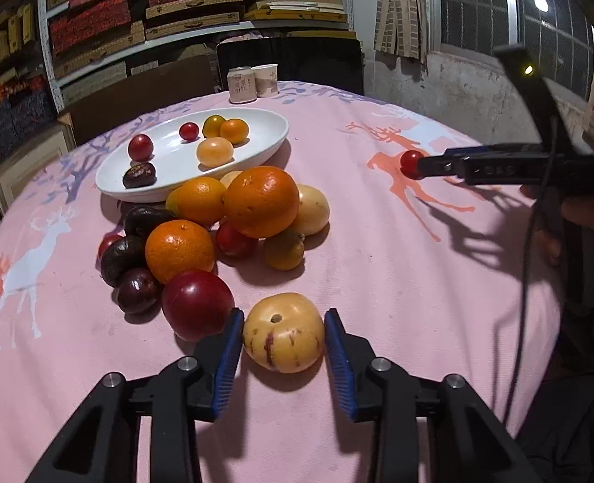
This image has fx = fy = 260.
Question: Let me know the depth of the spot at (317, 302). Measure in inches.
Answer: about 5.9 in

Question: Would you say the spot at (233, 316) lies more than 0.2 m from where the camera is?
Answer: no

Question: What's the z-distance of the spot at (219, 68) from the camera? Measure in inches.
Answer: about 43.1 in

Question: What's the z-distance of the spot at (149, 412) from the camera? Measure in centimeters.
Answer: about 5.7 cm

